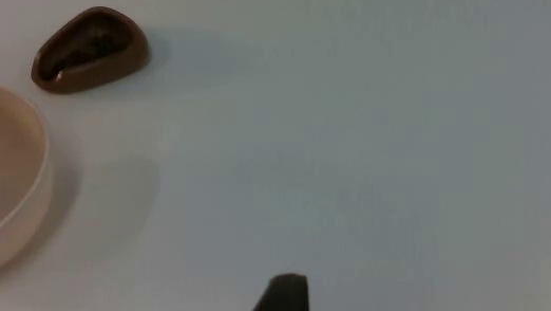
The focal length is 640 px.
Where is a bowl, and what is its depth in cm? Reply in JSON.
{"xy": [22, 222], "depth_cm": 39.3}
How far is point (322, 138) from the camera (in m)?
0.497
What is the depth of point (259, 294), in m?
0.411
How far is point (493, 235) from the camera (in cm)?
44.0
